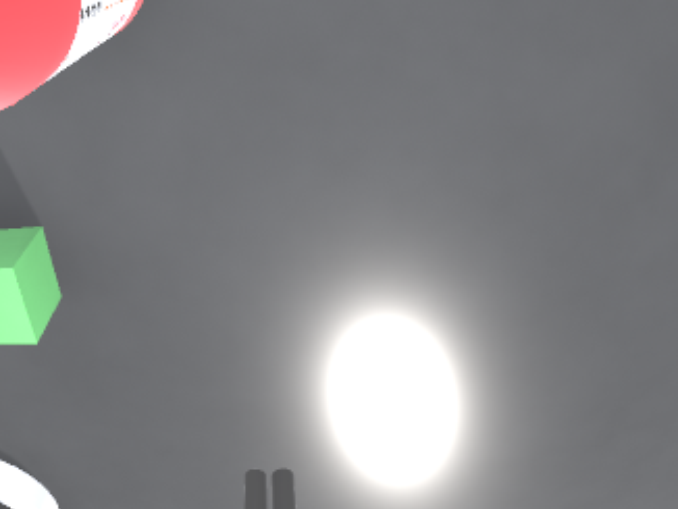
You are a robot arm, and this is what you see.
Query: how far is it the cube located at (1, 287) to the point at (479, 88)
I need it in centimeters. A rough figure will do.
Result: 21
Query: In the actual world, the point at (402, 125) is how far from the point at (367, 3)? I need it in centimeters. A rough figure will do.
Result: 5
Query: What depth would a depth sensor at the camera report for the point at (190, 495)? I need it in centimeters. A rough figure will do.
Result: 35
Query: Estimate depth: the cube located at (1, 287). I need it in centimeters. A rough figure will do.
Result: 23
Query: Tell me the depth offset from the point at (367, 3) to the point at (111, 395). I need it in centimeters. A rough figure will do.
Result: 8
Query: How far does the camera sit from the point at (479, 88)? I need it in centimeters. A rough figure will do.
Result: 25
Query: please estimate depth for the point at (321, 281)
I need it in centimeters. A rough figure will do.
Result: 29
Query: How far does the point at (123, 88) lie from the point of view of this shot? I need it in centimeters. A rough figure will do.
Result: 24
